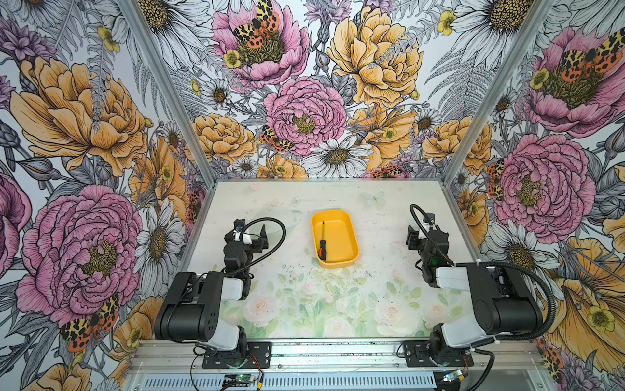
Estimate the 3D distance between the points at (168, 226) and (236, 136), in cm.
45.7
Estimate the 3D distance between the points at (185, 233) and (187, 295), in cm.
60.7
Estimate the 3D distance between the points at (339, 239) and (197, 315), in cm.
64.3
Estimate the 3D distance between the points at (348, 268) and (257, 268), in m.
0.342
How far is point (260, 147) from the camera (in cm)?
113.4
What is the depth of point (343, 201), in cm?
115.6
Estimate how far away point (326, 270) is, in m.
0.938
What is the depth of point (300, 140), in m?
1.103
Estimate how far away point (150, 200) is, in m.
0.833
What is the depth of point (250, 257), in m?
0.800
